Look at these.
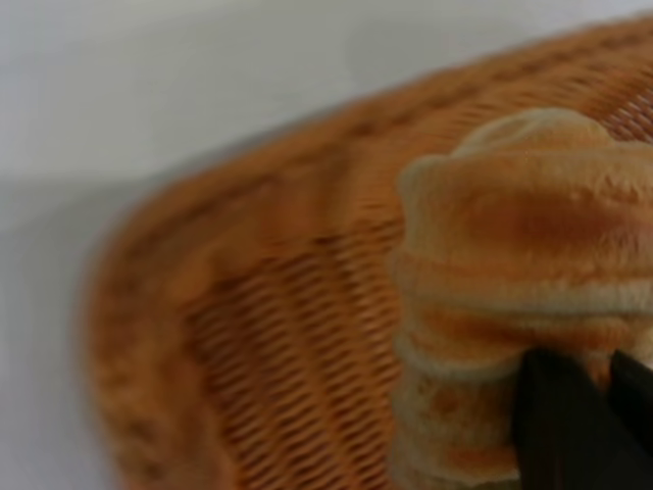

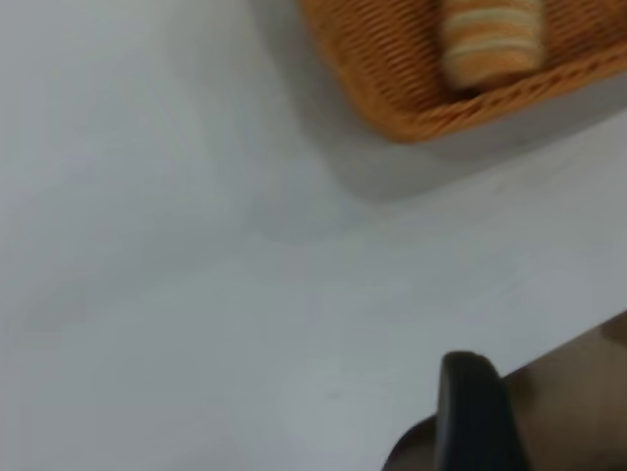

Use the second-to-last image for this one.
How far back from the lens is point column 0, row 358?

Point column 0, row 358 sits about 182 millimeters away.

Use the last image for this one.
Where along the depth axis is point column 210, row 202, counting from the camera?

Looks like 456 millimeters.

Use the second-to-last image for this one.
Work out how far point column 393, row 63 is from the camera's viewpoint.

It's about 236 millimeters away.

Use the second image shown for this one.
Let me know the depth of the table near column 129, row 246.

Roughly 444 millimeters.

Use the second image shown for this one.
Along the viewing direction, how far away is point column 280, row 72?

Somewhere near 495 millimeters.

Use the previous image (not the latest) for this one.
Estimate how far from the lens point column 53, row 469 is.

Around 185 millimeters.

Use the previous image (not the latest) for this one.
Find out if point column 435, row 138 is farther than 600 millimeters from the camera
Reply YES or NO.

NO

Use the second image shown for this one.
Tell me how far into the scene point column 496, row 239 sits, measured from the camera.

Its depth is about 454 millimeters.

